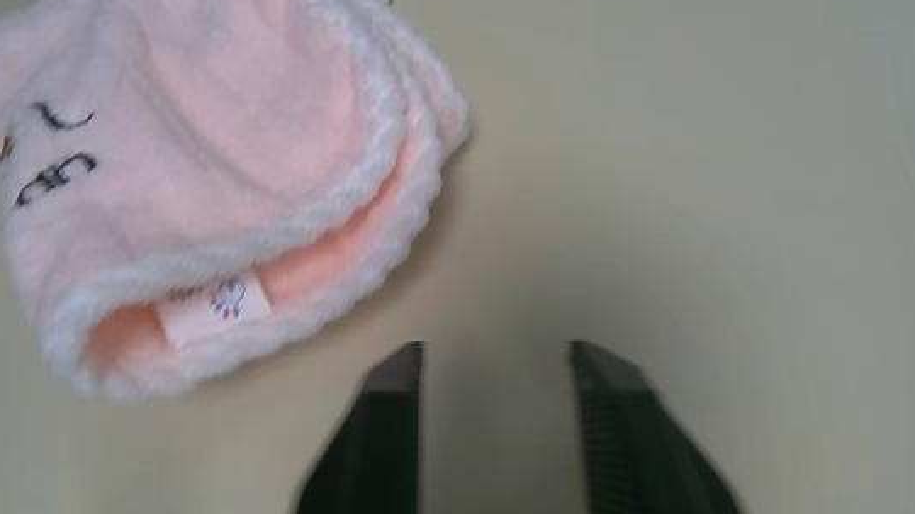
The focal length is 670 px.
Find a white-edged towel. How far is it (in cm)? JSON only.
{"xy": [199, 173], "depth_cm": 17.1}
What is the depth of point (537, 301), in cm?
17.6
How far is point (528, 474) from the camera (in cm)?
15.6
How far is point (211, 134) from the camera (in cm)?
18.5
